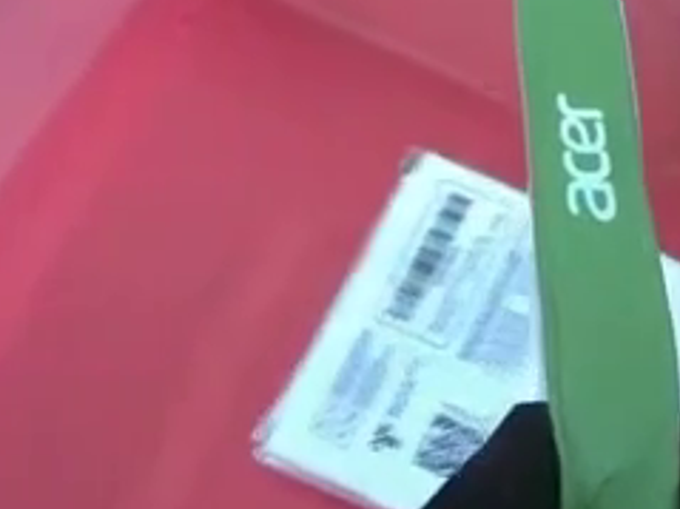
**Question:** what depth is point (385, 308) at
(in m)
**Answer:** about 0.220 m

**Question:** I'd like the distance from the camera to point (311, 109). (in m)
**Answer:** about 0.262 m

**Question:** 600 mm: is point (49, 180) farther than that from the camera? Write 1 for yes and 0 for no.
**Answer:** 0

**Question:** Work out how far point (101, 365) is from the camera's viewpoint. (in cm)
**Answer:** about 24.2 cm

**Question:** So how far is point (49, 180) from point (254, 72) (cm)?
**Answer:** about 6.2 cm

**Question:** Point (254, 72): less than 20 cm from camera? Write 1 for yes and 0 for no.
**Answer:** 0

